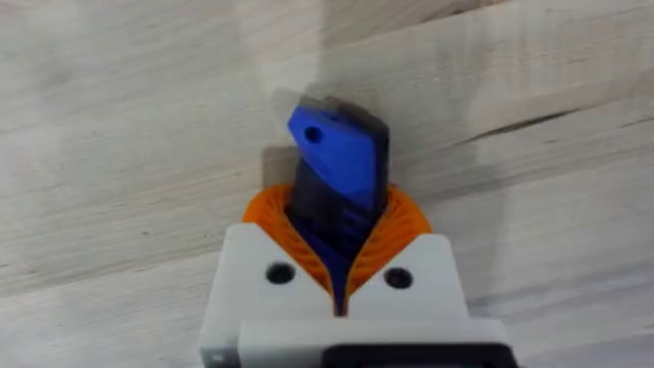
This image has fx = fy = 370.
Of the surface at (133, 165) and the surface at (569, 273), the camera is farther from the surface at (569, 273).
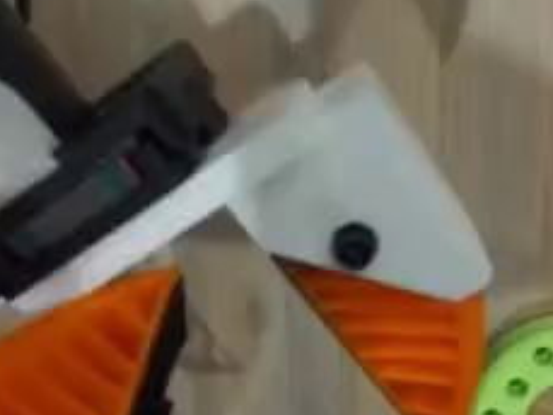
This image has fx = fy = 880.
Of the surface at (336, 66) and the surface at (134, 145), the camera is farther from the surface at (336, 66).
